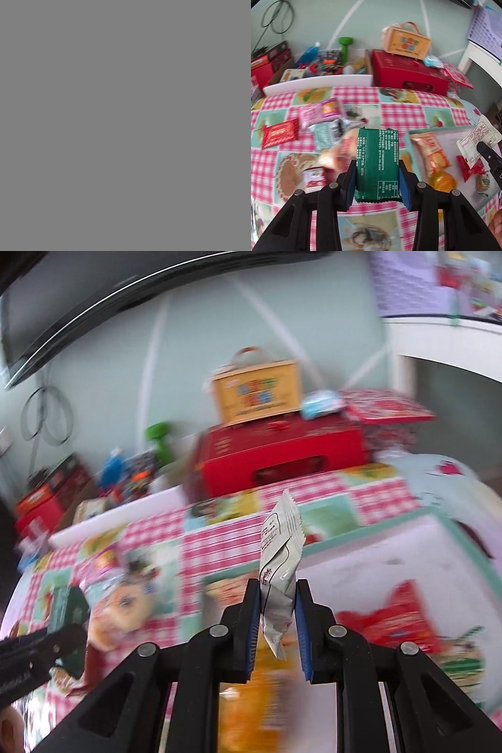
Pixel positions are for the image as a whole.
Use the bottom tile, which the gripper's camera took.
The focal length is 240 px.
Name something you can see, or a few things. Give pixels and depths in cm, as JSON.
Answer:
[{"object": "tray", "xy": [406, 556], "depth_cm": 22.0}, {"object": "white snack packet", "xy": [280, 556], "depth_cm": 10.5}]

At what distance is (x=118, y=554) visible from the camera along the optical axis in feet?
1.03

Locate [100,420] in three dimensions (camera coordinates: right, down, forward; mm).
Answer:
(-475, -265, 606)

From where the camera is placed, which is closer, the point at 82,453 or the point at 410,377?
the point at 410,377

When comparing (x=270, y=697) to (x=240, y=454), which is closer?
(x=270, y=697)

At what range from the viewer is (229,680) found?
0.06 m

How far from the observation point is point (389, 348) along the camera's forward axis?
483 millimetres

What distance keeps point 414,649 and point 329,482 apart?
30.7 cm

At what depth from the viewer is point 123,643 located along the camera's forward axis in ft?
0.74

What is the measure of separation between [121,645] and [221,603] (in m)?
0.16

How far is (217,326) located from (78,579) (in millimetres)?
660

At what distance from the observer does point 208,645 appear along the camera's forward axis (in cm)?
6.6

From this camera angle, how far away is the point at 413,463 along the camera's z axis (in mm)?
353

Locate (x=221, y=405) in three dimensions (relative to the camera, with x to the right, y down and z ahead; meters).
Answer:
(-0.075, -0.234, 0.539)

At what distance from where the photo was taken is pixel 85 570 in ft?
0.97

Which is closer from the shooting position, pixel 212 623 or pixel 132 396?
pixel 212 623

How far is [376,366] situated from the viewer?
1.887 feet

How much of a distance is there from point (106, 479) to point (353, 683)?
756 millimetres
